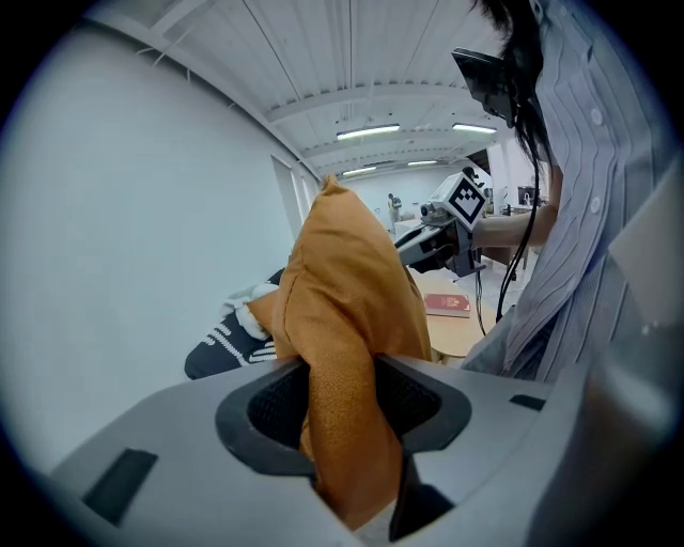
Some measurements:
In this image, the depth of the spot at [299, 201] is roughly 139.3 in.
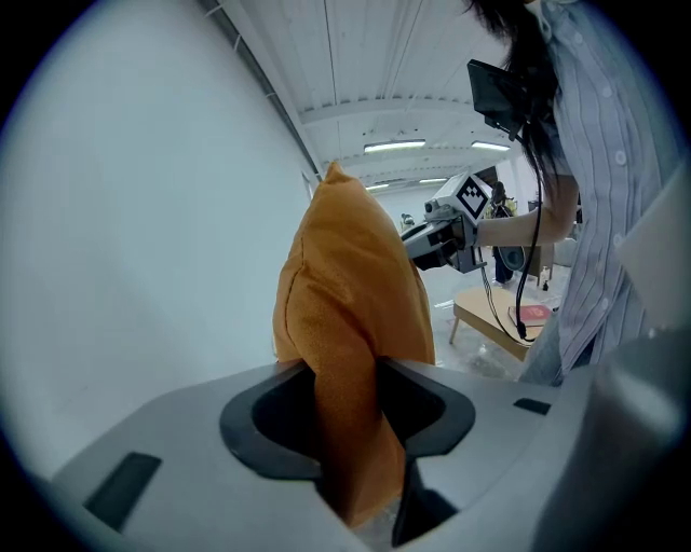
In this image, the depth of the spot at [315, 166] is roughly 118.3 in.
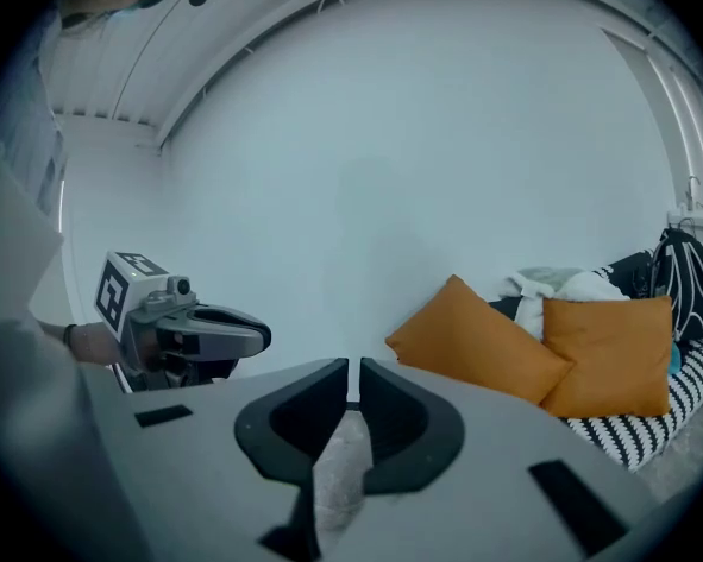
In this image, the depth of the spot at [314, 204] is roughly 31.0 in.
